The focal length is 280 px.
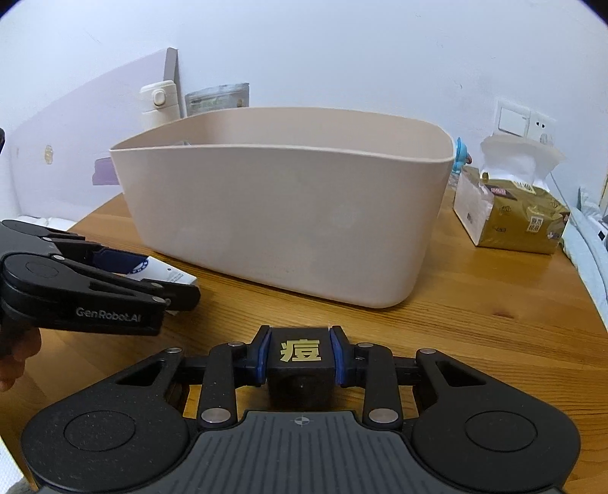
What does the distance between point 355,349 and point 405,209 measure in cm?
8.0

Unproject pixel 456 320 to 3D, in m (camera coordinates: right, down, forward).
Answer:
(0.125, 0.042, 0.199)

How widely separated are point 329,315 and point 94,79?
3.422 ft

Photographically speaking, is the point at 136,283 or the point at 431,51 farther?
the point at 431,51

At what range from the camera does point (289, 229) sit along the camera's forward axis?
173mm

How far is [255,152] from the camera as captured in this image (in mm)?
143

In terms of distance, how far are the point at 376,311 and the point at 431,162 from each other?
123 mm

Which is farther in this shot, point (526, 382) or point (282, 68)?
point (282, 68)

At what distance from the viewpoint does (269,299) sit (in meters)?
0.22

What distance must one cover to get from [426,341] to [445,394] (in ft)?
0.45

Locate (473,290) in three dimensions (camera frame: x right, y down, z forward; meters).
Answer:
(0.158, 0.021, 0.224)

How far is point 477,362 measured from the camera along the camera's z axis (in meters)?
0.17

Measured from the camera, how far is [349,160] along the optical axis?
131mm

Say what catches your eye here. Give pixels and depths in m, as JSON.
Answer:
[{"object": "gold character", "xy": [302, 356], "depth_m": 0.112}, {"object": "gold tissue pack", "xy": [513, 217], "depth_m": 0.242}, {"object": "small blue figurine", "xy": [462, 156], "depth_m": 0.457}]

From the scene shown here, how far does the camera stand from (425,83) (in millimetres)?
467

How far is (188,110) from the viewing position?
0.40 m

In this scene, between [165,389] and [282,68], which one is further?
[282,68]

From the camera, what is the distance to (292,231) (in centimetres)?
17.4
